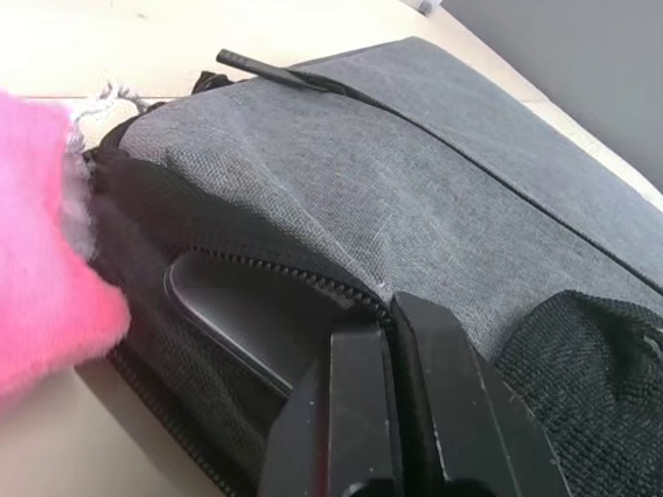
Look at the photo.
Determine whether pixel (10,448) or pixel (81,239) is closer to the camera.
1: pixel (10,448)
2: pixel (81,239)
1
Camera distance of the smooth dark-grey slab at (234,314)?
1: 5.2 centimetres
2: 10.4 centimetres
2
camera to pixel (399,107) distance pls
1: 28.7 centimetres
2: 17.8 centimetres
2
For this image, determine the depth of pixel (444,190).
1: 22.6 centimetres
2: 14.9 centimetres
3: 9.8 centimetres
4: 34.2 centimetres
2
